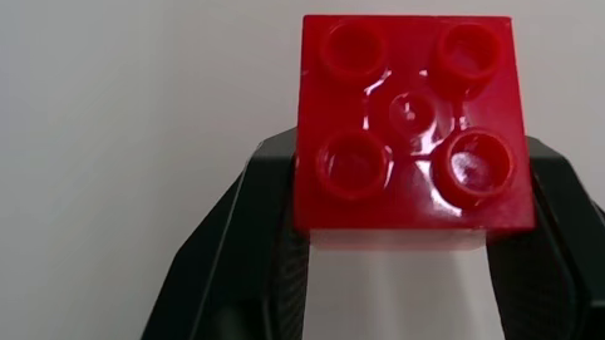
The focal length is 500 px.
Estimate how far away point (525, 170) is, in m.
0.070
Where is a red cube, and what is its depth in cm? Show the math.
Location: (412, 148)
Edges: (298, 131), (524, 131)
Apparent size = 524 - 298 = 226 px
True size ≈ 3.2 cm
Distance from the camera = focal length * true size / apparent size = 500 * 3.2 / 226 = 7.1 cm
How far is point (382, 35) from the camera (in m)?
0.073
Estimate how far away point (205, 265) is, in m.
0.060
